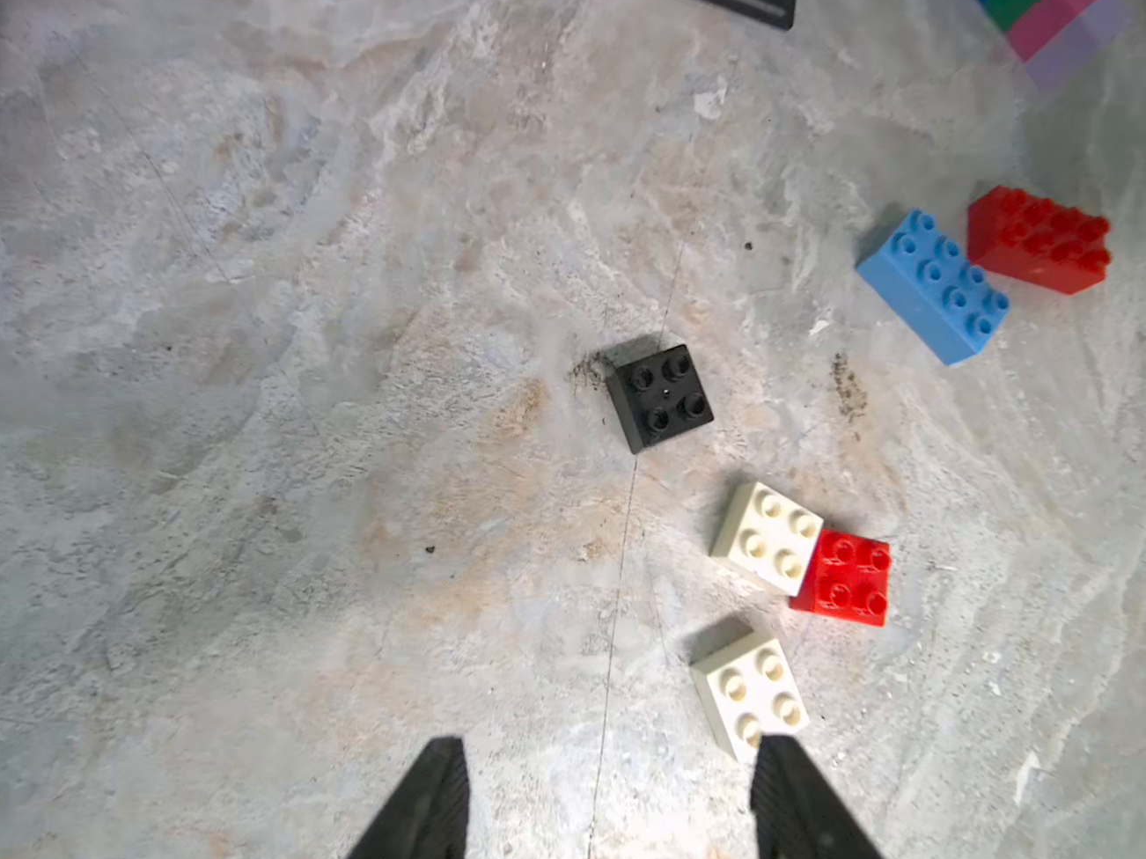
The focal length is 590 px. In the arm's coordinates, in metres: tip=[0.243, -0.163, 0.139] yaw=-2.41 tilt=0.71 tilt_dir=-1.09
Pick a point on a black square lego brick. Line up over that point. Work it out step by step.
Black square lego brick: at (656, 390)
Going straight down, the gripper lands at: (534, 650)
Offset right in the image ≈ 0.045 m
Offset up in the image ≈ 0.093 m
Image right, in the arm's axes = (cos(yaw), sin(yaw)) = (cos(-2.41), sin(-2.41)) = (-0.744, -0.668)
Image up, in the arm's axes = (-sin(yaw), cos(yaw)) = (0.668, -0.744)
Move = offset right × image right + offset up × image up = 0.045 × (-0.744, -0.668) + 0.093 × (0.668, -0.744) = (0.029, -0.099) m
Target = tip + move = (0.243, -0.163) + (0.029, -0.099) = (0.272, -0.262) m
Length of the move = √(0.029² + (-0.099)²) = 0.103 m
Lined up before the move (within 0.02 m)? 0.103 ≥ 0.02, so no
